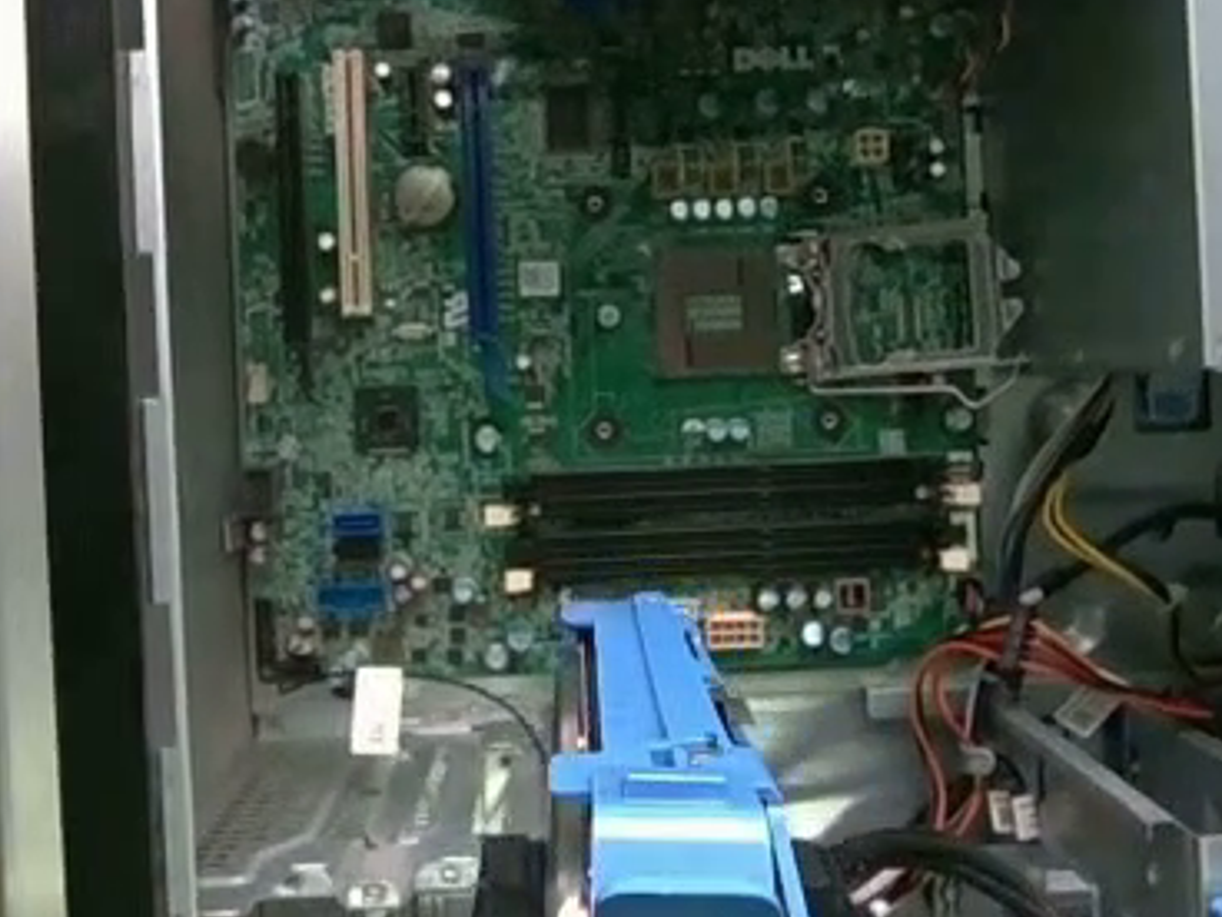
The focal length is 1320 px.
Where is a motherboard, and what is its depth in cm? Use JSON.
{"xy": [619, 297], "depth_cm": 43.5}
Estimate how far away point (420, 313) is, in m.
0.43
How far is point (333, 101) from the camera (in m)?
0.43
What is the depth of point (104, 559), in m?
0.28
